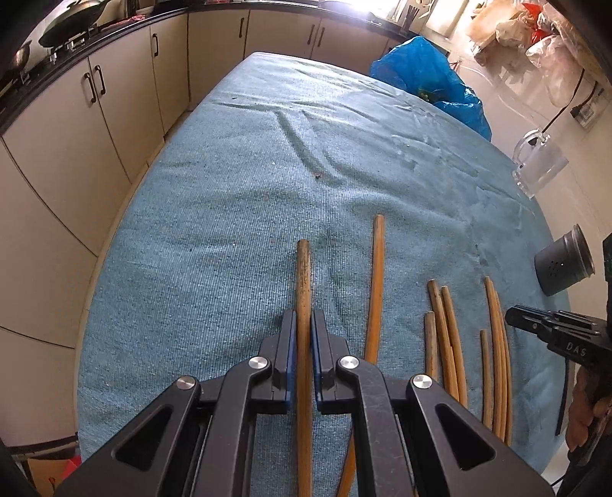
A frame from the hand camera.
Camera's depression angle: 60 deg
